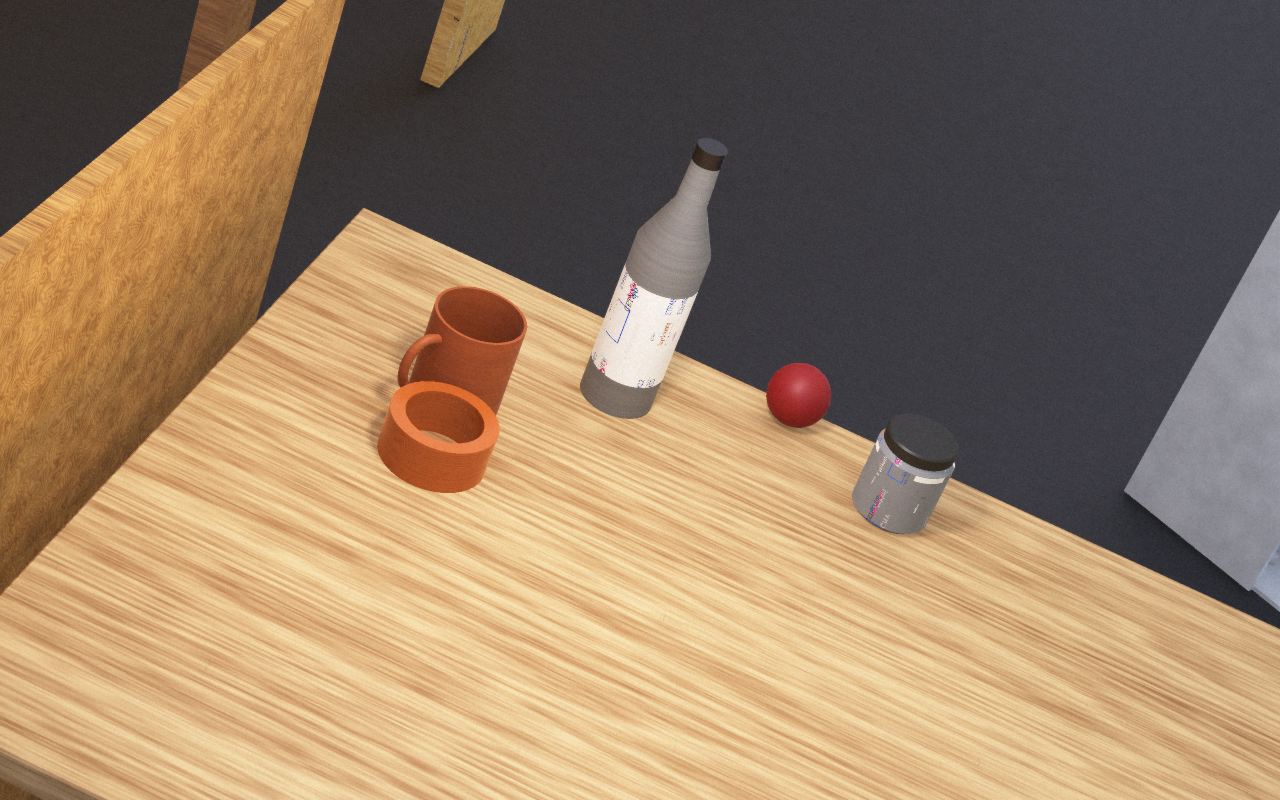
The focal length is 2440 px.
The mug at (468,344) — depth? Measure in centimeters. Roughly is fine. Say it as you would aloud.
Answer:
two hundred twenty-eight centimetres
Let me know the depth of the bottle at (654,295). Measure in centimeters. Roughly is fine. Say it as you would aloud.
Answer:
two hundred thirty-five centimetres
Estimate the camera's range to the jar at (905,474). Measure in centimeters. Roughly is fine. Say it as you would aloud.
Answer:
two hundred thirty-seven centimetres
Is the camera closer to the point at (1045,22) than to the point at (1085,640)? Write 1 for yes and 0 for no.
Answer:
0
